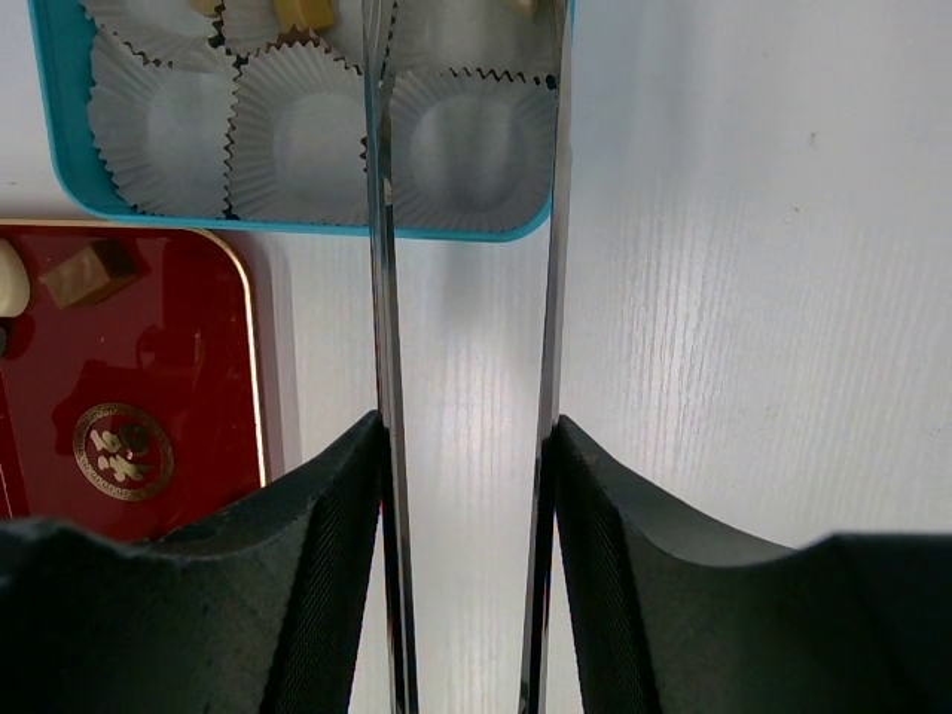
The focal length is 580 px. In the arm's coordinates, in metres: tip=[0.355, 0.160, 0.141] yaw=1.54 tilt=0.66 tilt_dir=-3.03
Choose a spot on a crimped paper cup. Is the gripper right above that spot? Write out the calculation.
Crimped paper cup: at (473, 140)
Where the gripper would land: (500, 337)
Offset right in the image ≈ -0.013 m
Offset up in the image ≈ 0.086 m
Image right, in the arm's axes = (cos(yaw), sin(yaw)) = (cos(1.54), sin(1.54)) = (0.031, 1.000)
Image up, in the arm's axes = (-sin(yaw), cos(yaw)) = (-1.000, 0.031)
Move = offset right × image right + offset up × image up = -0.013 × (0.031, 1.000) + 0.086 × (-1.000, 0.031) = (-0.086, -0.010) m
Target = tip + move = (0.355, 0.160) + (-0.086, -0.010) = (0.269, 0.150) m
Length of the move = √((-0.086)² + (-0.010)²) = 0.087 m
Lined up (within 0.02 m)? 0.087 ≥ 0.02, so no
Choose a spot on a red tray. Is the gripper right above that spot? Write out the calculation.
Red tray: at (130, 412)
Where the gripper would land: (500, 337)
Offset right in the image ≈ -0.188 m
Offset up in the image ≈ -0.044 m
Image right, in the arm's axes = (cos(yaw), sin(yaw)) = (cos(1.54), sin(1.54)) = (0.031, 1.000)
Image up, in the arm's axes = (-sin(yaw), cos(yaw)) = (-1.000, 0.031)
Move = offset right × image right + offset up × image up = -0.188 × (0.031, 1.000) + (-0.044) × (-1.000, 0.031) = (0.038, -0.189) m
Target = tip + move = (0.355, 0.160) + (0.038, -0.189) = (0.393, -0.029) m
Length of the move = √(0.038² + (-0.189)²) = 0.193 m
Lined up (within 0.02 m)? 0.193 ≥ 0.02, so no
